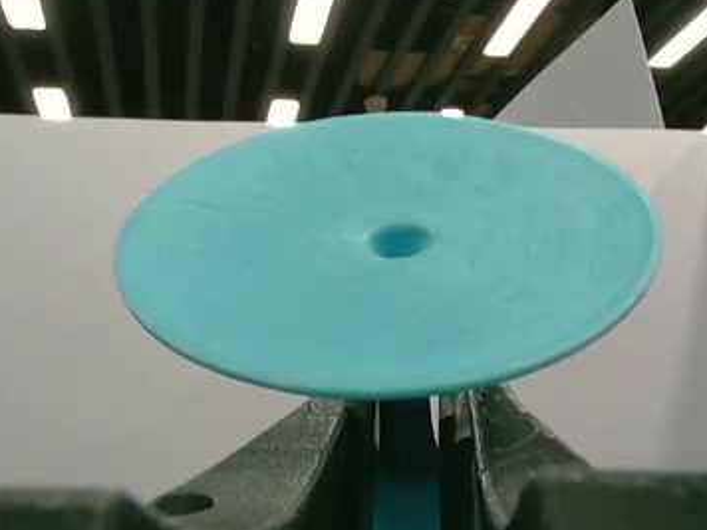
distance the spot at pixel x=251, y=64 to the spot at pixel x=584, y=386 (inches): 95.2
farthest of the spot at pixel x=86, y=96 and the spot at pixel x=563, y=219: spot at pixel x=86, y=96
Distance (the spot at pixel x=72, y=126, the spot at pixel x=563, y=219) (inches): 32.7
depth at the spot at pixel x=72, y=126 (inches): 34.0
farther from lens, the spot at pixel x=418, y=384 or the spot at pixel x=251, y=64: spot at pixel x=251, y=64
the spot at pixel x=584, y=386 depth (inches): 34.1
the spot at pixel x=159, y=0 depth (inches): 106.2
